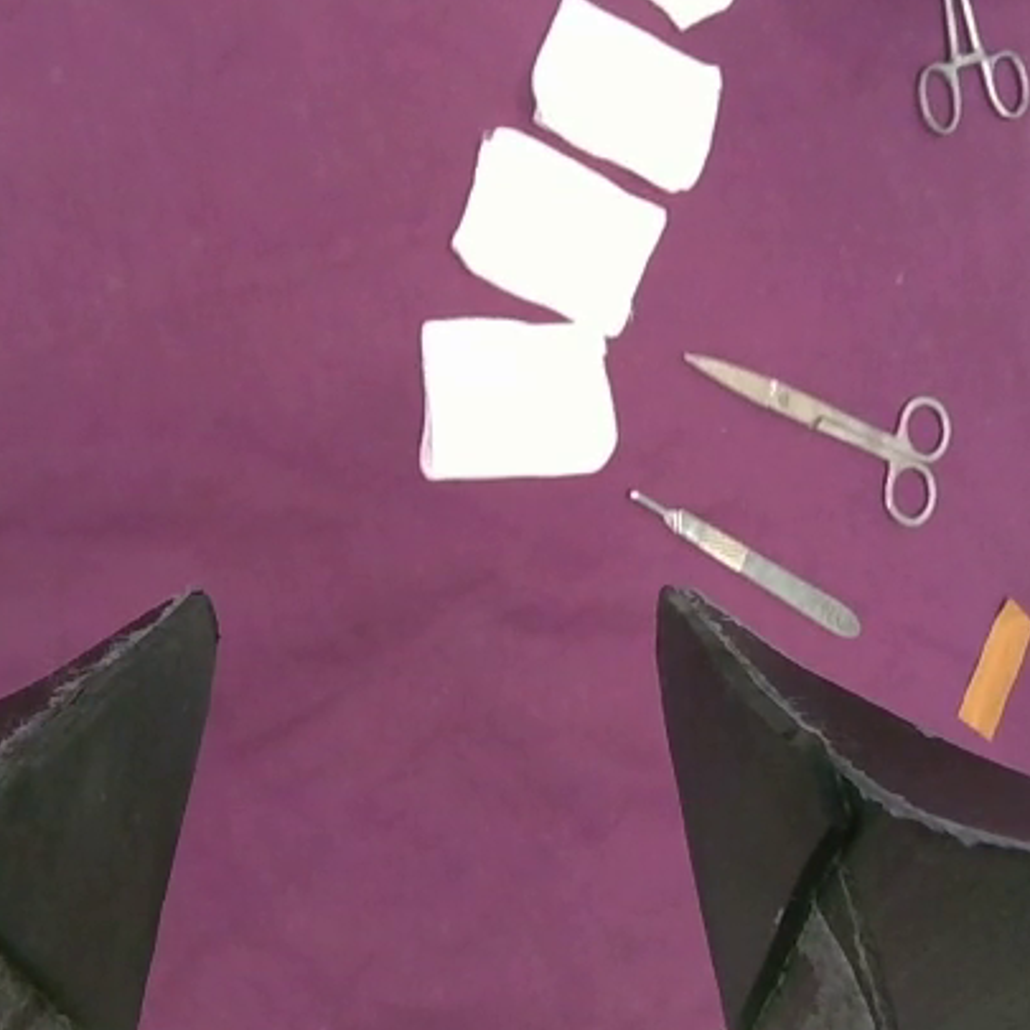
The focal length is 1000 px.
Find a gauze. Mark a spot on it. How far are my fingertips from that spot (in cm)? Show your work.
Where the fingertips would meet: at (436, 604), depth ≈ 14.8 cm
Gauze: at (520, 398), depth ≈ 31.9 cm
Forward = object depth - fingertip depth = 31.9 - 14.8 = 17.1 cm
Right of the fingertips ≈ 1.7 cm
Down from the fingertips ≈ -3.8 cm
Total distance = √(forward² + right² + down²) = √(17.1² + 1.7² + (-3.8)²) = 17.6 cm
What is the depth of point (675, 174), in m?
0.345
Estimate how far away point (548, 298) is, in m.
0.323
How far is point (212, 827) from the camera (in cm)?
27.7
